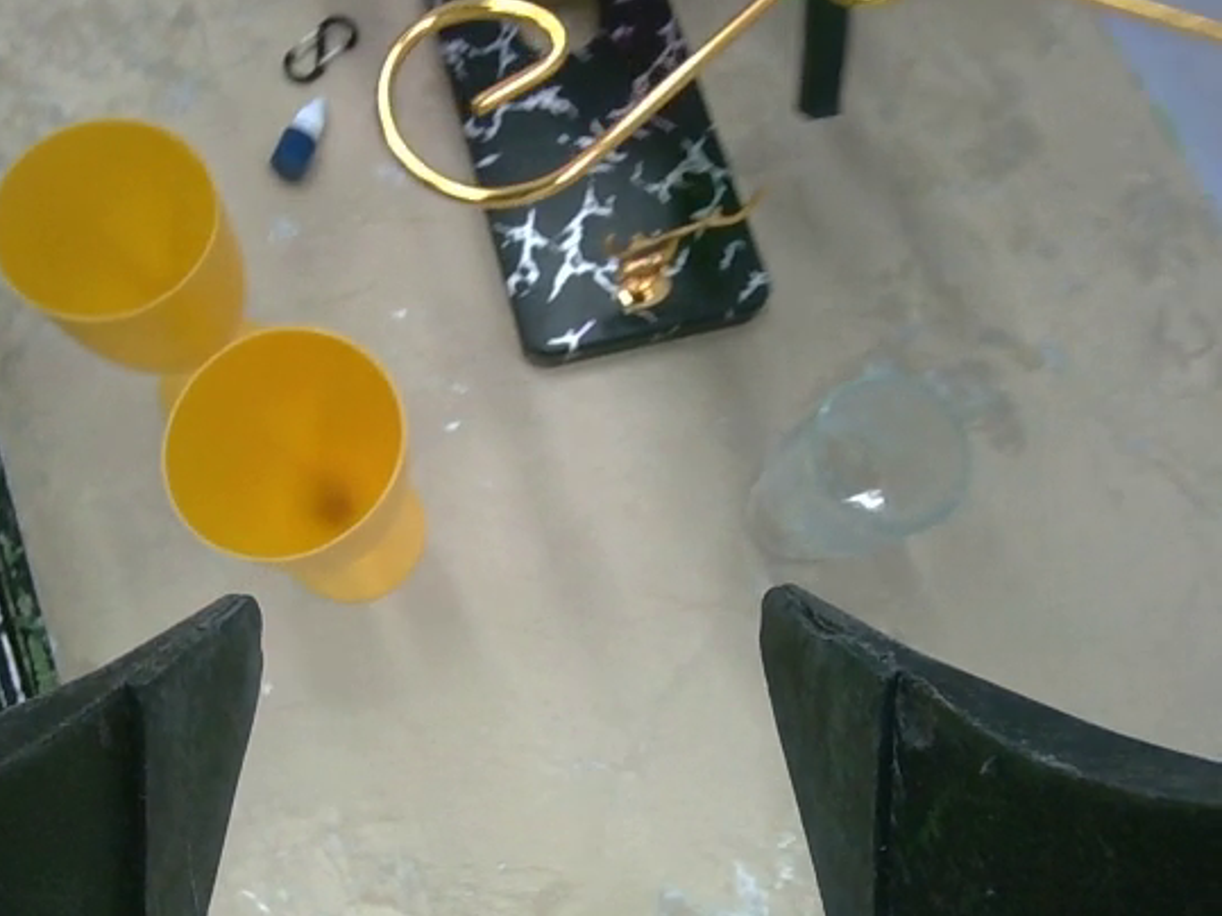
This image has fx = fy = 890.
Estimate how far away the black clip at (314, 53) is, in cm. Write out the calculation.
Actual size ≈ 5.2 cm
Opposite edges: (288, 78), (350, 21)
Apparent size = √((350 - 288)² + (78 - 21)²) = 84 px
Depth = focal length · actual size / apparent size = 890 · 5.2 / 84 = 55.1 cm
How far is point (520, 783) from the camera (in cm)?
44.0
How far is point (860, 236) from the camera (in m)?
0.51
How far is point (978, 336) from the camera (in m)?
0.50
